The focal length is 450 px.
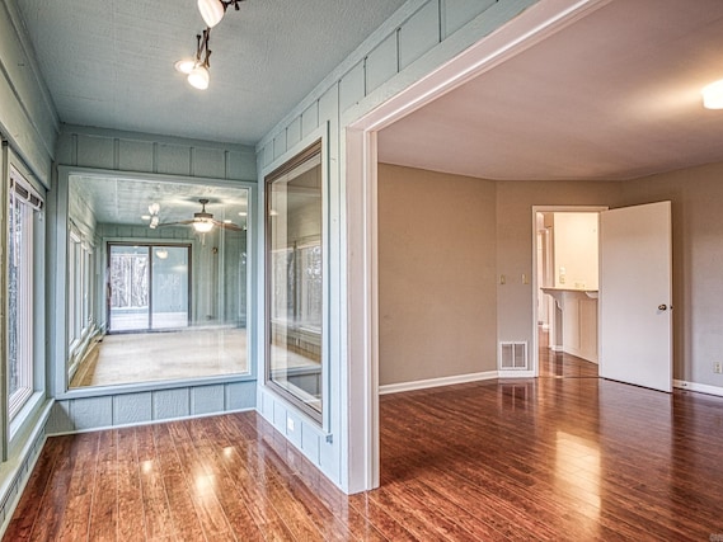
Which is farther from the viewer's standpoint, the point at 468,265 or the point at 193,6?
the point at 468,265

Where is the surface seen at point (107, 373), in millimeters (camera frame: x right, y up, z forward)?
(-2252, -911, 3875)

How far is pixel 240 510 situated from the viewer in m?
2.40

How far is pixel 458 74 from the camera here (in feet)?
6.53

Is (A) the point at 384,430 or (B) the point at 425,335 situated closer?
(A) the point at 384,430

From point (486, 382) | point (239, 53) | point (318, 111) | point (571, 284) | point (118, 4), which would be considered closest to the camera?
point (118, 4)

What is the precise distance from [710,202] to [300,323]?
188 inches

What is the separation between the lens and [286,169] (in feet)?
12.0

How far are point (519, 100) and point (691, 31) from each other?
103 centimetres

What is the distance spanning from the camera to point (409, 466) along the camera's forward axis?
3010 mm

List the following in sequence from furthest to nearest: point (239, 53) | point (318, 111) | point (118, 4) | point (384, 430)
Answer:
1. point (384, 430)
2. point (318, 111)
3. point (239, 53)
4. point (118, 4)

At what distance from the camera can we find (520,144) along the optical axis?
4.28 metres

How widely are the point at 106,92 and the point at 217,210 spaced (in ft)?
5.25

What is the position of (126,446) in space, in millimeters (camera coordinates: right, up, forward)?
(-1782, -1328, 3322)

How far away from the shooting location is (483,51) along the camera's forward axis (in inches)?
71.1

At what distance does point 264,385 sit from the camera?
4099 mm

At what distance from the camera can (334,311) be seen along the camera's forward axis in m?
2.82

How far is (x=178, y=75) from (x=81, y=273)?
8.16ft

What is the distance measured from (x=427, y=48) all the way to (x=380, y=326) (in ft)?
10.7

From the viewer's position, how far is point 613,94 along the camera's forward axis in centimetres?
316

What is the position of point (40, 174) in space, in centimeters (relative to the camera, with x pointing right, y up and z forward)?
(-226, 68, 306)

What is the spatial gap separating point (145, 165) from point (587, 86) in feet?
11.7

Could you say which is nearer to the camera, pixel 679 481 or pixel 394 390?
pixel 679 481
